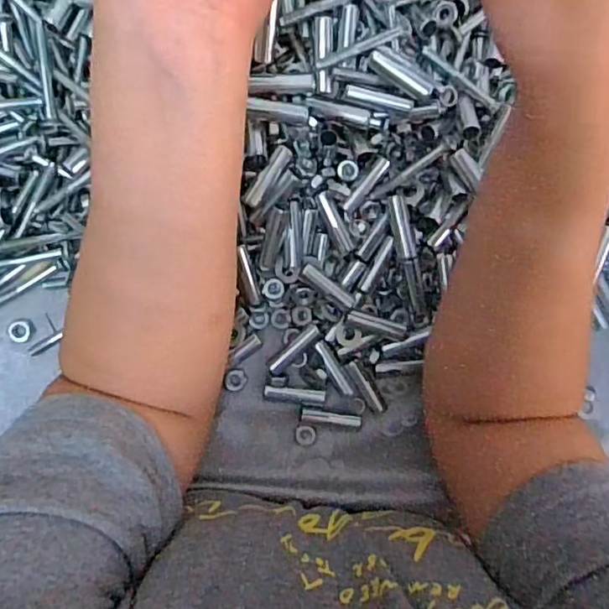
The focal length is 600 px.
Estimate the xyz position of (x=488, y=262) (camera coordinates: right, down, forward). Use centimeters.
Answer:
(8.5, -2.0, 27.5)

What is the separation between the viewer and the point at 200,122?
21.2 centimetres

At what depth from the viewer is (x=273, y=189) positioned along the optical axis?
34.7cm

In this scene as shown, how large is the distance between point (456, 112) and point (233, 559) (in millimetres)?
266

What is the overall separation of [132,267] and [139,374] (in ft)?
0.19

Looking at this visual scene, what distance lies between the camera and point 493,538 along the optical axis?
0.30m

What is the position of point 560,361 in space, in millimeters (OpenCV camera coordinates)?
(128, 29, 298)

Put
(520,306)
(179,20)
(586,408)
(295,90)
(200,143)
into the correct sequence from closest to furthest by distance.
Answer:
1. (179,20)
2. (200,143)
3. (520,306)
4. (295,90)
5. (586,408)

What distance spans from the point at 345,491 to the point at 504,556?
0.11 m

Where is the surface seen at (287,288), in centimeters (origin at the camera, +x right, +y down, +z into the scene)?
(-1.1, -1.0, 36.9)

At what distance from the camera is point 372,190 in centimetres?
36.2

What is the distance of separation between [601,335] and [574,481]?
0.15 m

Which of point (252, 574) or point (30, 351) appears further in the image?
point (30, 351)

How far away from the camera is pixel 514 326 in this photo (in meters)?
0.29

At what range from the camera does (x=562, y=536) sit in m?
0.27

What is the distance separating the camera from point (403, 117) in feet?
1.15

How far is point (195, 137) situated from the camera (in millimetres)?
216

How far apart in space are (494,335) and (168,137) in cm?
18.0

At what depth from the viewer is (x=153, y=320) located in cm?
26.3

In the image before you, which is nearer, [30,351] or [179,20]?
[179,20]

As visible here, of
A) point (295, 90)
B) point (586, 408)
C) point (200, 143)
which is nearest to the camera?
point (200, 143)

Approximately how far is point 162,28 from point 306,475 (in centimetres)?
27.5

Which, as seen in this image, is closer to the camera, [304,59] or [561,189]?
[561,189]
